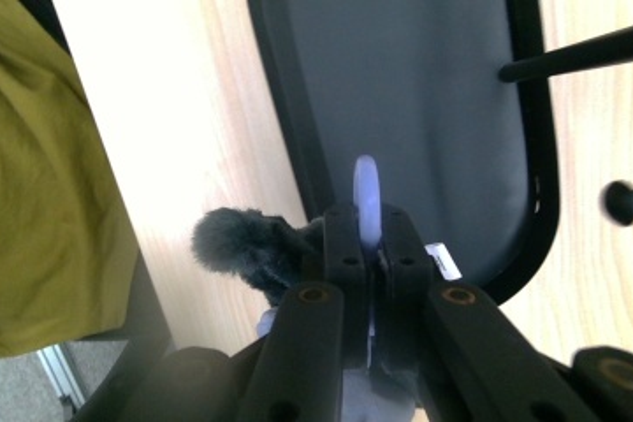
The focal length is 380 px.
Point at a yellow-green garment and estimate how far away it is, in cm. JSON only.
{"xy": [48, 245], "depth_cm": 33.7}
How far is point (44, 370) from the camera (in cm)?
115.2
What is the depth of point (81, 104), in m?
0.322
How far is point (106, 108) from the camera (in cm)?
26.4
